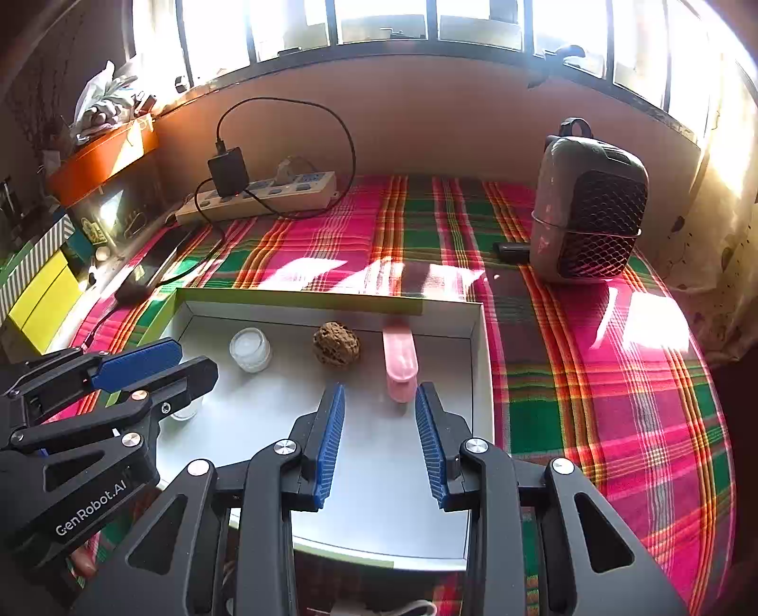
To centre the heater in view, should the wrist camera pan left or right? Answer: right
If someone at the camera is told to take the leftmost of the two, which do they pick, the walnut or the heater? Answer: the walnut
With col = 1 - int(2 * x / width), which index would the jar get, column 0 or column 1? Answer: column 1
If the camera pans right, does the cloth at x=592, y=356 leave the frame earlier or later than whatever is at the centre right now? Answer: later
If you kept only the pixel columns with index above width / 2, would the jar still be visible? Answer: no
